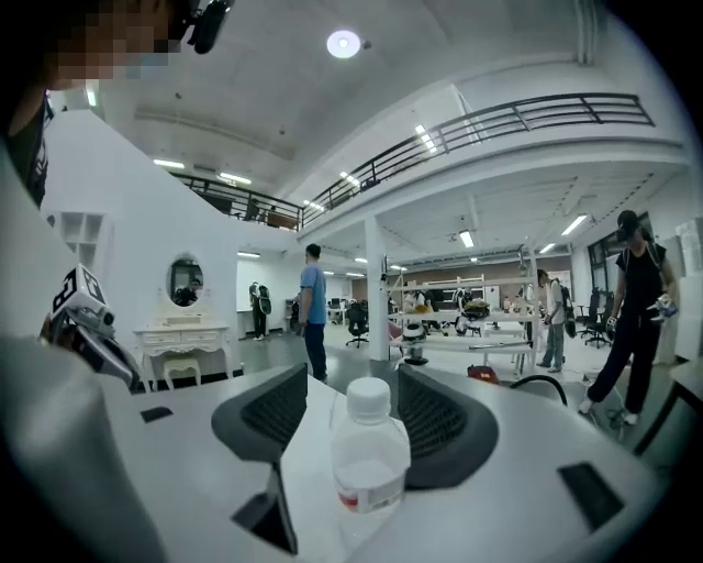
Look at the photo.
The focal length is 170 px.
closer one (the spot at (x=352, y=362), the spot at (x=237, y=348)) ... The spot at (x=237, y=348)
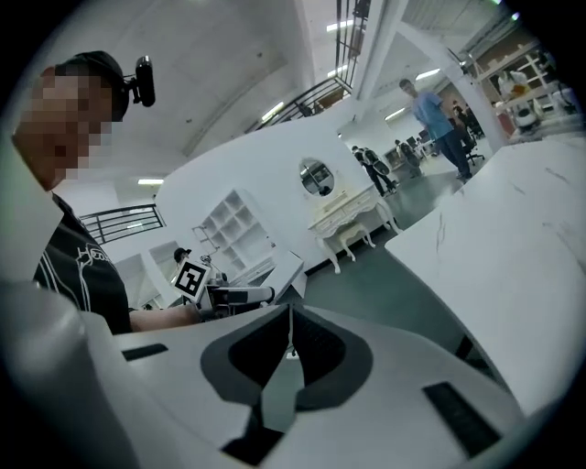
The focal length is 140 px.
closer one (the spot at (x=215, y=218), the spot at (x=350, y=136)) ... The spot at (x=215, y=218)
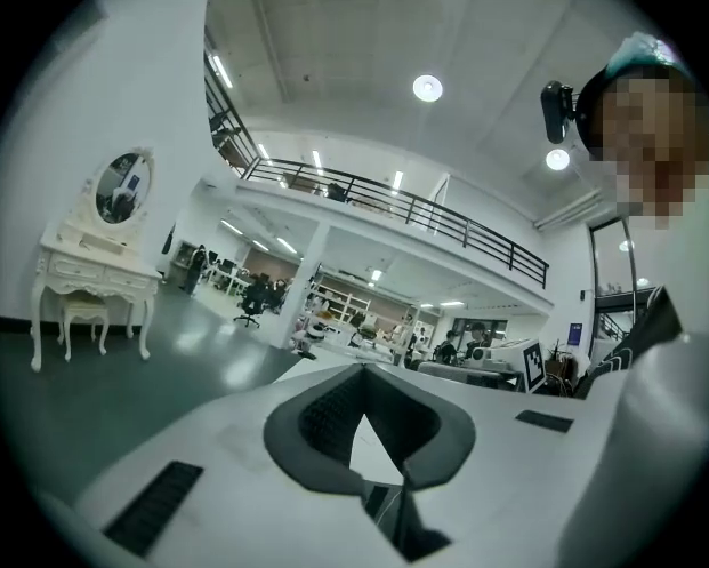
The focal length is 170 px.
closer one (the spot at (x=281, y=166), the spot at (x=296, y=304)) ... The spot at (x=296, y=304)
